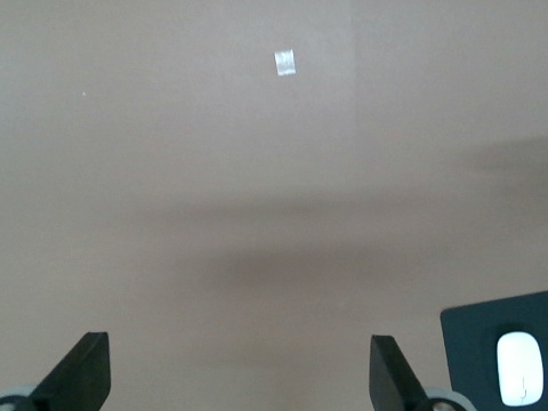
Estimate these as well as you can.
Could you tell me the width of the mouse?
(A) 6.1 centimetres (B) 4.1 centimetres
(A)
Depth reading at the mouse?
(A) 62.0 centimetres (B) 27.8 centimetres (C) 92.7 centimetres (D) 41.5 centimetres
(A)
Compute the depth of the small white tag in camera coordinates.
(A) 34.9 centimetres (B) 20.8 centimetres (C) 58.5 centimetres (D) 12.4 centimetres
(C)
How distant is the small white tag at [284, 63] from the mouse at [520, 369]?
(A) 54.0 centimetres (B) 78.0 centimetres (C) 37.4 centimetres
(A)
